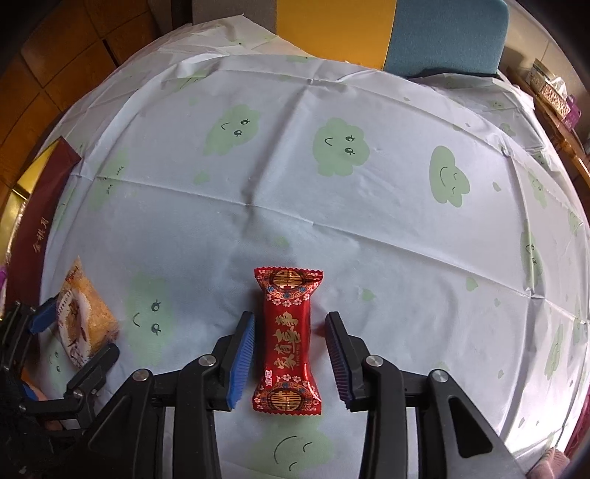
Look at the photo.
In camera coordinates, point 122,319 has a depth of 12.5cm.
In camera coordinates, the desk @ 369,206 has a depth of 14.4cm.
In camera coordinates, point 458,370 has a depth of 10.7cm.
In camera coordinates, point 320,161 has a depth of 15.7cm.
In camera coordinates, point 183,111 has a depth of 18.3cm.
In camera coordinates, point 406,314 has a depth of 12.3cm.
